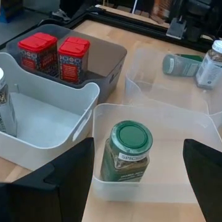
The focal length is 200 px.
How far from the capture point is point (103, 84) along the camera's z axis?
12.87 inches

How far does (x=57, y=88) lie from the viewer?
340mm

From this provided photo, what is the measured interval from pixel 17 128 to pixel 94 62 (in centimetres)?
21.3

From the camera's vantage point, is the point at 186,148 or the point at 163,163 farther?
the point at 163,163

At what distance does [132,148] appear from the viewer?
196 mm

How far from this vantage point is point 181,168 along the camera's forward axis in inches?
12.34

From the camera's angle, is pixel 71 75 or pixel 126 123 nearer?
pixel 126 123

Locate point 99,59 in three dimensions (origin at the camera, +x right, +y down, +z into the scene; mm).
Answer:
(-24, -110, 435)

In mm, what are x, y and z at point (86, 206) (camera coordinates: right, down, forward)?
(-31, 123, 257)

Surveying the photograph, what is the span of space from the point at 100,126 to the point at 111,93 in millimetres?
120

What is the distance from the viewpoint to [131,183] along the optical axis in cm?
21.9

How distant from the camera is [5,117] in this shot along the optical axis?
27.6cm

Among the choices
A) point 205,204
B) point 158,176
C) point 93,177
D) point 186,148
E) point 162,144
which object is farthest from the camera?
point 162,144

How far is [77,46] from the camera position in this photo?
37.4cm

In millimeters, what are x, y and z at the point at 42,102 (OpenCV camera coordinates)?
(-127, -15, 373)

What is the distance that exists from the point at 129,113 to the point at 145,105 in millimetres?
52

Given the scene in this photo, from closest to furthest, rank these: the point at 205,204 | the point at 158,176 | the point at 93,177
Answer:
the point at 205,204
the point at 93,177
the point at 158,176

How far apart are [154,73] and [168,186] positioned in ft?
1.084

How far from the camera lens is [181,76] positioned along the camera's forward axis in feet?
1.649

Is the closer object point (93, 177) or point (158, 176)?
point (93, 177)

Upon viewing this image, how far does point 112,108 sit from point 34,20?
8.854 ft

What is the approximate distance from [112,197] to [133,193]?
1.13 inches

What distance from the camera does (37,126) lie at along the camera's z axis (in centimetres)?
33.4
